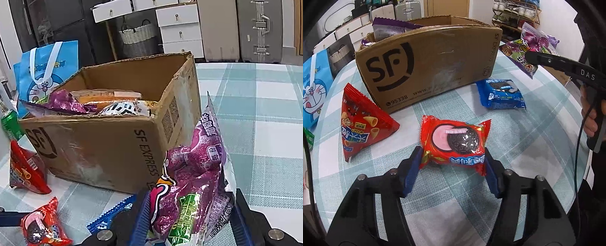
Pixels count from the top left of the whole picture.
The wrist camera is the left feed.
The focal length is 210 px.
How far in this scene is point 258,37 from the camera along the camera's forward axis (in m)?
1.393

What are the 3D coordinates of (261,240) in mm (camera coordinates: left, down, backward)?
(-40, 45, -64)

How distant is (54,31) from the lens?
6.828 ft

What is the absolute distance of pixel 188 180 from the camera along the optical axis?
110mm

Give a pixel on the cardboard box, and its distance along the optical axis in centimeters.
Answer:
[117, 145], 18.2 centimeters

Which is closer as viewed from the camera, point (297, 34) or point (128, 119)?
point (128, 119)

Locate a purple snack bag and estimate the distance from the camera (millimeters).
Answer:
(193, 180), 107 millimeters

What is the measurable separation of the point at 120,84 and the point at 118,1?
5.474 feet

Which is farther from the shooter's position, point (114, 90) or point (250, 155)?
point (114, 90)

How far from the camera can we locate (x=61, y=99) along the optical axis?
0.229 meters

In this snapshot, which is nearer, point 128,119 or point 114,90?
point 128,119

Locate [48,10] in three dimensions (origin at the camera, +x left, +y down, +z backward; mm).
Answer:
(1195, -1256, -1934)

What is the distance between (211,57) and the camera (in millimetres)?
1686

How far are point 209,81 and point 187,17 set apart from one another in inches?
53.84

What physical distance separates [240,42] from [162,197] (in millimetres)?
1701

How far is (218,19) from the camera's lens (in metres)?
1.470

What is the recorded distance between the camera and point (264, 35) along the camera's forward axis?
1355mm

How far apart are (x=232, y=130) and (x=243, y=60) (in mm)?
1529

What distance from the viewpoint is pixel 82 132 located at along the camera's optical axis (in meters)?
0.191
